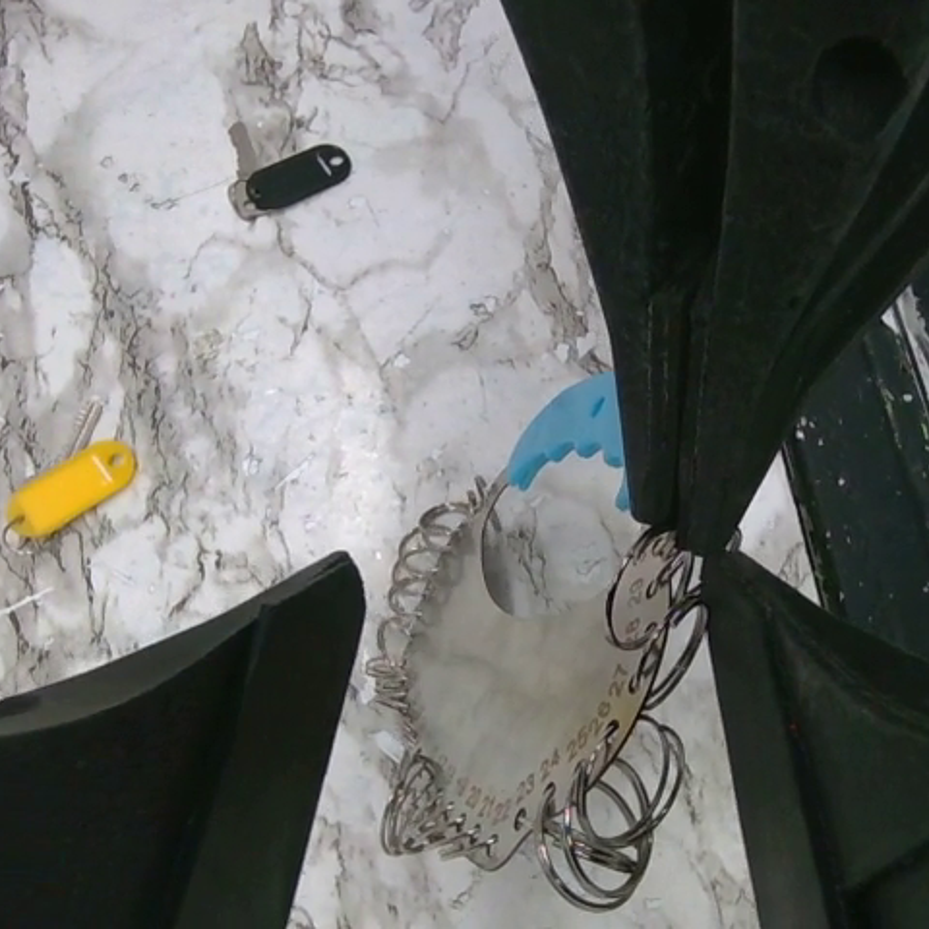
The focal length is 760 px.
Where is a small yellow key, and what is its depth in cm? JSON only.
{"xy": [60, 494], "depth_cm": 28.5}
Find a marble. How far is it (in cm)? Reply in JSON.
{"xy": [314, 372], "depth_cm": 31.3}
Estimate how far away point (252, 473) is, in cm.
29.8
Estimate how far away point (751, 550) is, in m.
0.303
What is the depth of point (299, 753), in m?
0.115
